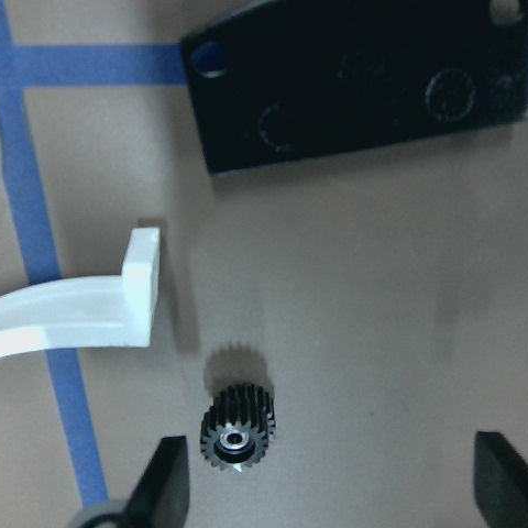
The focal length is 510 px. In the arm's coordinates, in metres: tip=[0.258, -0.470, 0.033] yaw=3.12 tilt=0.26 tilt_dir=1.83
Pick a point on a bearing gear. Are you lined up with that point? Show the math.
Bearing gear: pixel (238, 426)
Where the gripper would land: (318, 400)
Error right in the picture ≈ -0.028 m
Error up in the picture ≈ 0.004 m
Picture right, in the arm's axes = (cos(yaw), sin(yaw)) = (cos(3.12), sin(3.12)) = (-1.000, 0.022)
Picture up, in the arm's axes = (-sin(yaw), cos(yaw)) = (-0.022, -1.000)
Move = error right × picture right + error up × picture up = -0.028 × (-1.000, 0.022) + 0.004 × (-0.022, -1.000) = (0.028, -0.005) m
Goal = tip + move = (0.258, -0.470) + (0.028, -0.005) = (0.286, -0.475) m
Length of the move = √(0.028² + (-0.005)²) = 0.028 m
Lined up (within 0.02 m)? 0.028 ≥ 0.02, so no
